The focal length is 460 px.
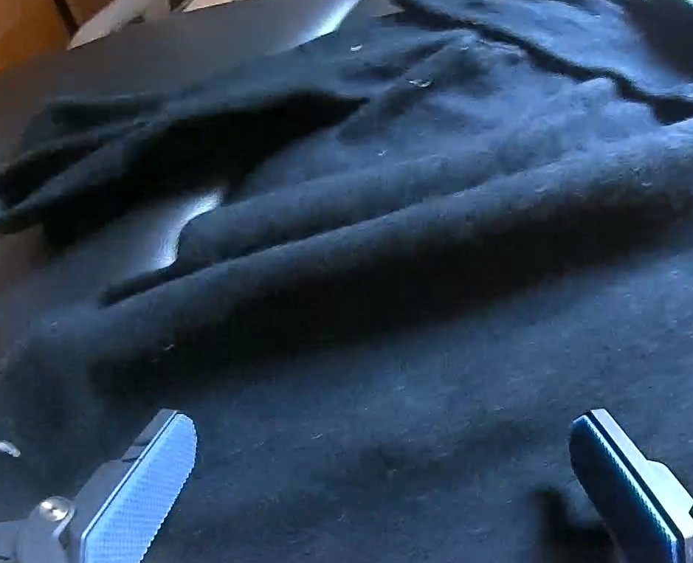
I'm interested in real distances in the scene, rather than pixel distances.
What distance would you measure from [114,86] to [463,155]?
0.36 m

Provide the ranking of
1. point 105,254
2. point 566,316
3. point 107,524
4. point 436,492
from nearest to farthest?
point 107,524 < point 436,492 < point 566,316 < point 105,254

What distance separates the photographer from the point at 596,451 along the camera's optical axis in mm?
91

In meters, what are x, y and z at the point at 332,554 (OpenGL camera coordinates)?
(-0.005, -0.074, -0.108)

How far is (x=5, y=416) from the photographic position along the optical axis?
5.50 inches

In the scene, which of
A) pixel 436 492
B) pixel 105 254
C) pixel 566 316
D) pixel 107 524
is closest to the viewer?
pixel 107 524

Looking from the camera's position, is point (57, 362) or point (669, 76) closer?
point (57, 362)

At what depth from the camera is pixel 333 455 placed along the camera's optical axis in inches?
4.95

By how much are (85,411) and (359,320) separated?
0.11 m

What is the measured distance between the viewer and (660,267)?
0.459 feet

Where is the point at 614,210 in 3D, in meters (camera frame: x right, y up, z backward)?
(0.097, 0.026, -0.145)

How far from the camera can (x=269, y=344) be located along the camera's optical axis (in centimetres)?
14.9

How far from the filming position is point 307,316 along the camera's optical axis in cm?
14.9

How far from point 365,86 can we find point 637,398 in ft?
0.68

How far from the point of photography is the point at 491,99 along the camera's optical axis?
21.8cm

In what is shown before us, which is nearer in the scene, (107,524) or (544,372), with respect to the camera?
(107,524)

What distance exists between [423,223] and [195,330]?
8.5 centimetres

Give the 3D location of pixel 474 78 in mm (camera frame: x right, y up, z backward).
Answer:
(71, 114, -231)

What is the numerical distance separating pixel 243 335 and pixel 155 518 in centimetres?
7.2

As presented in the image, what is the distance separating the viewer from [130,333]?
15.0 cm

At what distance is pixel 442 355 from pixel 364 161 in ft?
0.33

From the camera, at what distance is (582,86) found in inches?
8.35
